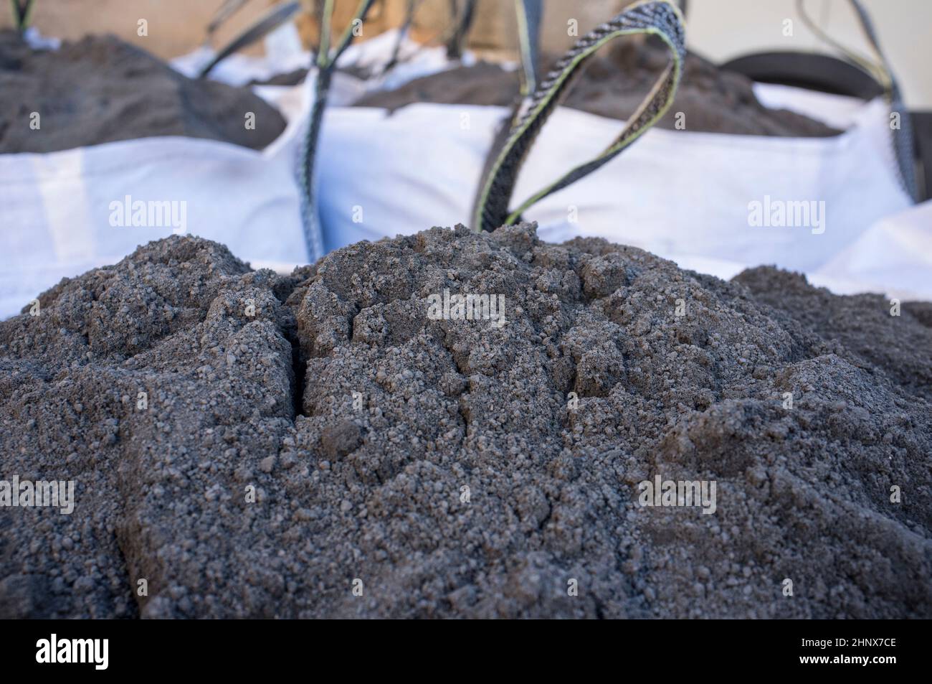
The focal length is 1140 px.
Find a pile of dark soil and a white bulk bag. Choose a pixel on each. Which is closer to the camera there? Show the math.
Pile of dark soil: pixel (621, 92), depth ≈ 187.2 cm
White bulk bag: pixel (631, 187), depth ≈ 166.7 cm
Compare the depths: 166.7 < 187.2
Answer: white bulk bag
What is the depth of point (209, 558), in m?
0.946
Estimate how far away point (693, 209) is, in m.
1.673
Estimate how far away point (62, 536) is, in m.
0.966
